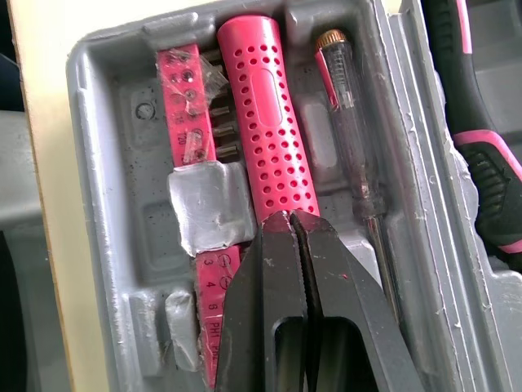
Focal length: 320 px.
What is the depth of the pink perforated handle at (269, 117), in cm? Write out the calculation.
True size ≈ 2.1 cm
Edges: (239, 124), (294, 112)
Size in pixels = √((294 − 239)² + (124 − 112)²) = 56 px
Distance = focal length × true size / size in pixels = 320 × 2.1 / 56 = 12.0 cm
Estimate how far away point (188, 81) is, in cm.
11.9
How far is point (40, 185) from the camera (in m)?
0.139
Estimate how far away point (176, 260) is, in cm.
12.2
